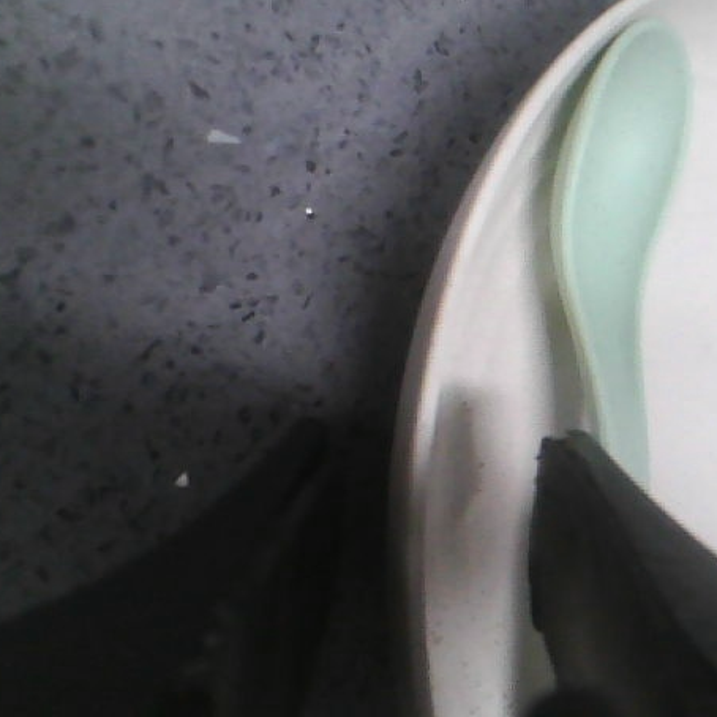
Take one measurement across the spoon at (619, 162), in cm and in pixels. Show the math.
Real size ≈ 7.3 cm
Edge pixels: (592, 404), (635, 24)
Size in pixels = √((635 - 592)² + (404 - 24)²) = 382 px
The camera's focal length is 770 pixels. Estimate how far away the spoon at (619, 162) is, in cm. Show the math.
Distance = focal length × real size / size in pixels = 770 × 7.3 / 382 = 14.7 cm
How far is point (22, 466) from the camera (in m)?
0.103
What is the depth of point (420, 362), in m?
0.116
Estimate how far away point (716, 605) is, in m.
0.075
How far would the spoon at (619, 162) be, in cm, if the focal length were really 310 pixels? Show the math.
Distance = focal length × real size / size in pixels = 310 × 7.3 / 382 = 5.9 cm
